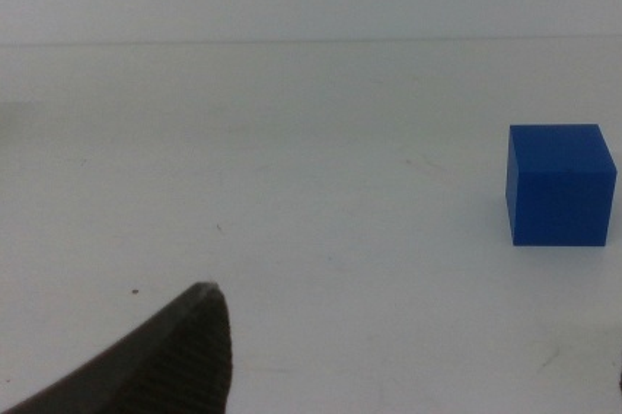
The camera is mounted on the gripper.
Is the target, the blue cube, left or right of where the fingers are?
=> Right.
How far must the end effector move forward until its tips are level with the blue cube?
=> ~22.2cm.
